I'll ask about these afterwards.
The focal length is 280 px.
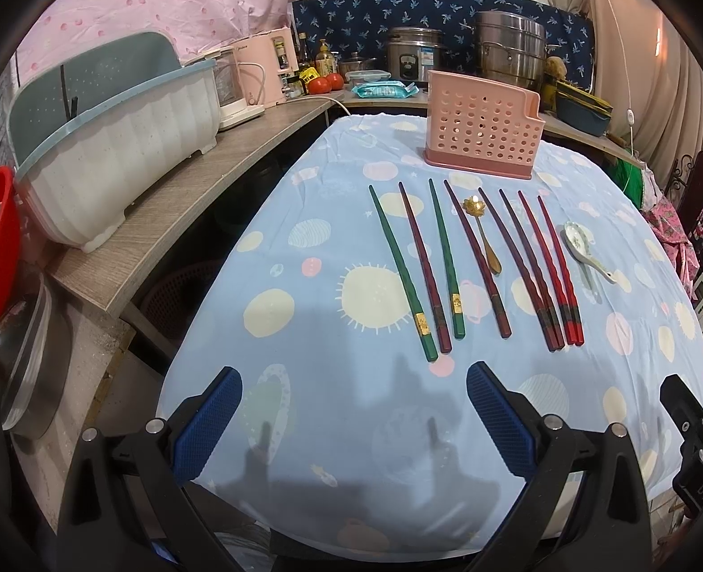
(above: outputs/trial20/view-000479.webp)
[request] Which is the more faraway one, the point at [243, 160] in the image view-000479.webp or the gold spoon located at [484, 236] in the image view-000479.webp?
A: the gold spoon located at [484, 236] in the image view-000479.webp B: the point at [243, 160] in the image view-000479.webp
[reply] B: the point at [243, 160] in the image view-000479.webp
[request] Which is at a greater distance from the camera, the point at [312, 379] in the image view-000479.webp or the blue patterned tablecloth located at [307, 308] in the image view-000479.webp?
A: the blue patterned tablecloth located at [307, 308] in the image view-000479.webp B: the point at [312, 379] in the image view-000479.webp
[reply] A: the blue patterned tablecloth located at [307, 308] in the image view-000479.webp
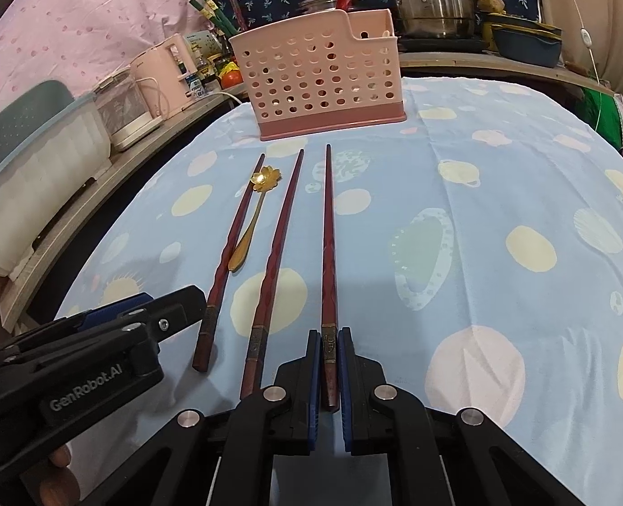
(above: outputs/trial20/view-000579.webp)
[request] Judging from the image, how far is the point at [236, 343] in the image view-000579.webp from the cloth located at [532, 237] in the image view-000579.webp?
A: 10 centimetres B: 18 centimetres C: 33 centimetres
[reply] B: 18 centimetres
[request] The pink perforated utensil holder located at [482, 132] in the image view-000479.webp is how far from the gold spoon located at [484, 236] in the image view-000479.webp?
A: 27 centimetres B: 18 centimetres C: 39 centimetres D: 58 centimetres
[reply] B: 18 centimetres
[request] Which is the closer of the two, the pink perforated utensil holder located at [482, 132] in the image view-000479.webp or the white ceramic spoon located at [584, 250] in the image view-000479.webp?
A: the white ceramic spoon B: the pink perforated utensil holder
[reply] A: the white ceramic spoon
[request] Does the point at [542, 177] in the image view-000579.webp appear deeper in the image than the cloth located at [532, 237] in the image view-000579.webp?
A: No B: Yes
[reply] B: Yes
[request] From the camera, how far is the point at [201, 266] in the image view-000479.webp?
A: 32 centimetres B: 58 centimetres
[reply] B: 58 centimetres
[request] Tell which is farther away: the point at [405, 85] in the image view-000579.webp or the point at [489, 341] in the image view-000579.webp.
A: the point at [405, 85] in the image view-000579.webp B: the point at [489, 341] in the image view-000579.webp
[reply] A: the point at [405, 85] in the image view-000579.webp
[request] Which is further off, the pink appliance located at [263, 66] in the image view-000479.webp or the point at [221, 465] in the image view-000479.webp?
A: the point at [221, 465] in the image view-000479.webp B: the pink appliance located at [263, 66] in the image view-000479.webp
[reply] B: the pink appliance located at [263, 66] in the image view-000479.webp
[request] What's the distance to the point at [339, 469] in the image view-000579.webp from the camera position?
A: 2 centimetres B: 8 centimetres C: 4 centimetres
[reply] B: 8 centimetres
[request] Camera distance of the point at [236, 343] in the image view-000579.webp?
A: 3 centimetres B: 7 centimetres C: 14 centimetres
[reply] C: 14 centimetres
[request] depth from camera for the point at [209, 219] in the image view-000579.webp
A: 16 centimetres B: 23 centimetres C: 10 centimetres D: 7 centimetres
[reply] B: 23 centimetres
